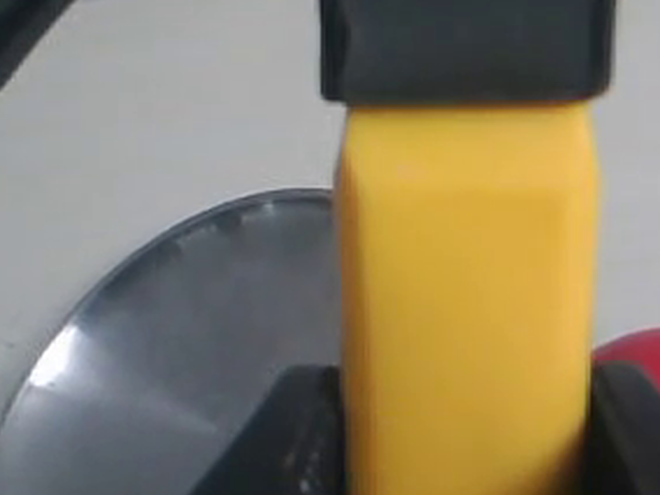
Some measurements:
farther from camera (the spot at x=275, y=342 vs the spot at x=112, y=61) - the spot at x=112, y=61
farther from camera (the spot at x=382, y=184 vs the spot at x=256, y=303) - the spot at x=256, y=303
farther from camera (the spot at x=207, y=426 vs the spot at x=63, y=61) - the spot at x=63, y=61
